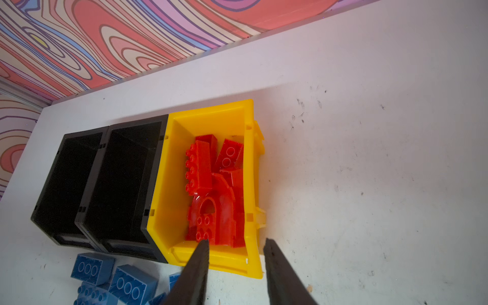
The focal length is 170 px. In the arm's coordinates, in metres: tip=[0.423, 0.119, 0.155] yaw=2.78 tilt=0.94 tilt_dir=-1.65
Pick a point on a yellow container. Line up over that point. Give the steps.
Yellow container: at (227, 121)
Where the gripper would land: (259, 242)
Offset right in the image ≈ -0.037 m
Offset up in the image ≈ 0.135 m
Image right, in the arm's axes = (cos(yaw), sin(yaw)) = (cos(2.78), sin(2.78)) = (-0.935, 0.354)
Image up, in the arm's axes = (-sin(yaw), cos(yaw)) = (-0.354, -0.935)
Move = offset right · image right + offset up · image up = -0.037 · (-0.935, 0.354) + 0.135 · (-0.354, -0.935) = (-0.013, -0.139) m
Goal = tip + move = (0.423, 0.119) + (-0.013, -0.139) = (0.410, -0.020) m
Length of the move = √((-0.013)² + (-0.139)²) = 0.140 m
Already lined up (within 0.02 m)? 0.140 ≥ 0.02, so no
